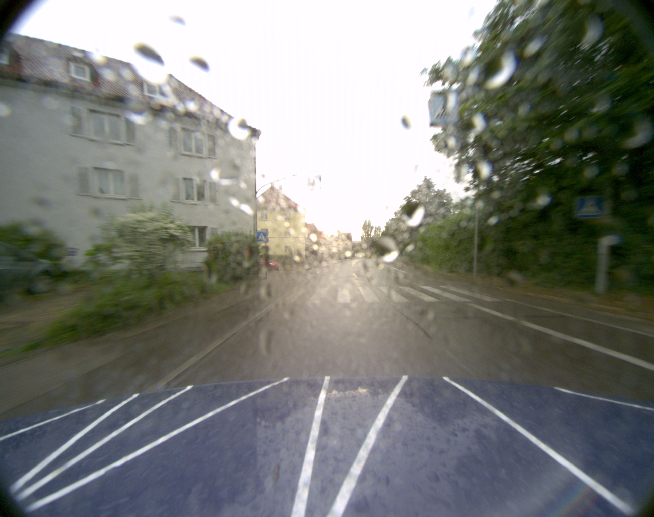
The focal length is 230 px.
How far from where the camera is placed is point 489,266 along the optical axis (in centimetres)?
1193

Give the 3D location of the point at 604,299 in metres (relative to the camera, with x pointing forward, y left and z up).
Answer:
(6.48, -7.79, -1.09)

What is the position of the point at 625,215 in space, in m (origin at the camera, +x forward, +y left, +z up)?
(6.19, -8.01, 1.23)

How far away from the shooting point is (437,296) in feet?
30.0

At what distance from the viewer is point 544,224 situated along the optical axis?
8.82 metres

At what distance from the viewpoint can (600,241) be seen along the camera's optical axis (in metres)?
6.96

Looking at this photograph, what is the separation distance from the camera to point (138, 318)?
16.9ft

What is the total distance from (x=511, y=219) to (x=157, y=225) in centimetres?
1385

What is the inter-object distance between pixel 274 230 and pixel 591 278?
35.9 m

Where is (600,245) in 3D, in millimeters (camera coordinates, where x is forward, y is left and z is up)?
(6717, -7972, 449)

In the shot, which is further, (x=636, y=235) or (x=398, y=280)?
(x=398, y=280)

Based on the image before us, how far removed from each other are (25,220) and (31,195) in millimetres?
1151

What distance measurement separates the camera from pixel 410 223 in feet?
121

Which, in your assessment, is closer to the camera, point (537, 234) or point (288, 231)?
point (537, 234)

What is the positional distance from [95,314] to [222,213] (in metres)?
10.7

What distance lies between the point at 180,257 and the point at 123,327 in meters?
2.37

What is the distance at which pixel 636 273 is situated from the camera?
6347mm

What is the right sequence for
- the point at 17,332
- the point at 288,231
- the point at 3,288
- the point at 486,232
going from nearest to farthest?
1. the point at 17,332
2. the point at 3,288
3. the point at 486,232
4. the point at 288,231

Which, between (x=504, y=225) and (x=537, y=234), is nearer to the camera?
(x=537, y=234)

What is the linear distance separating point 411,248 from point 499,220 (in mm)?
20368

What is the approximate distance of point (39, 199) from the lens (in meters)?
10.5

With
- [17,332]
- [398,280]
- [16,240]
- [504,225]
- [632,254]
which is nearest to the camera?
[17,332]

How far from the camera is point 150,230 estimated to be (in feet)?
19.6
